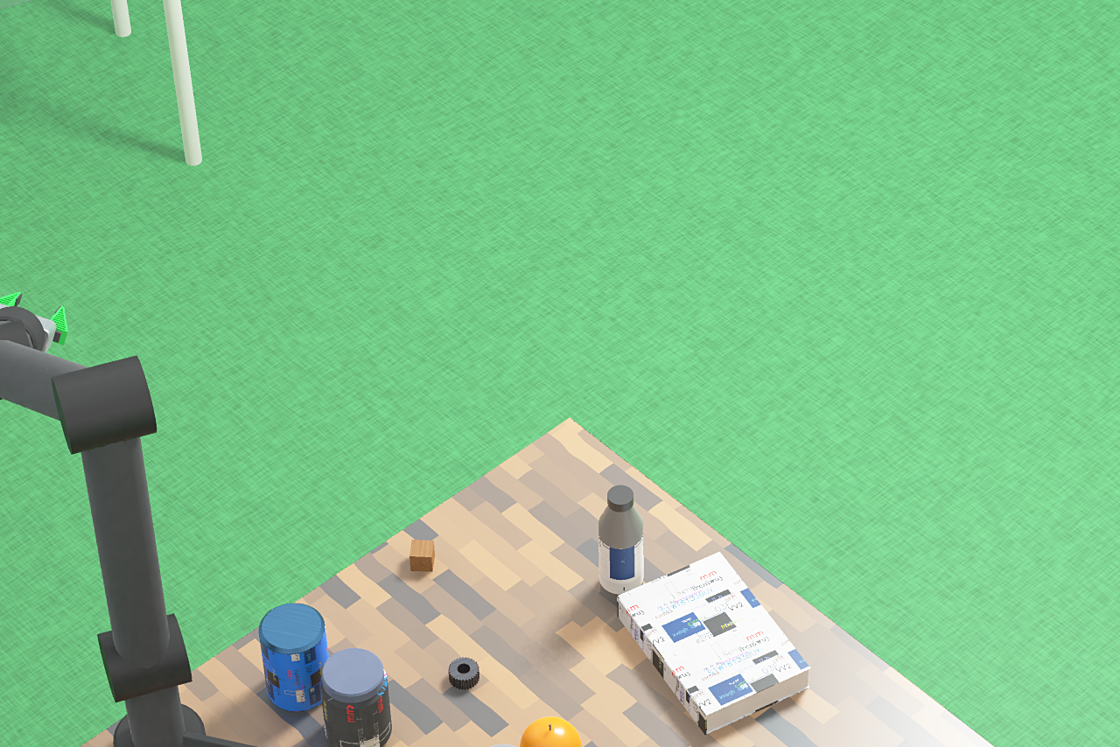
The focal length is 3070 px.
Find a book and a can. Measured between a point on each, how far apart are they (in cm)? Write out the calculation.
Book: pixel (713, 643), depth ≈ 347.1 cm
Can: pixel (293, 655), depth ≈ 338.3 cm
Gap across the image ≈ 46.8 cm
Depth gap = 347.1 - 338.3 = 8.8 cm
Straight-line distance = sqrt(gap across the image^2 + depth gap^2) = sqrt(46.8^2 + 8.8^2) = 47.6 cm
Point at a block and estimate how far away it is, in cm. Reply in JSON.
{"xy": [422, 555], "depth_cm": 358.5}
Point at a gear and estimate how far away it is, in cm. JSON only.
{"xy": [461, 677], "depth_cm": 346.7}
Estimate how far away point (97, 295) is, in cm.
496.5
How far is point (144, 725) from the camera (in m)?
3.339
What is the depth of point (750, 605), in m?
3.509
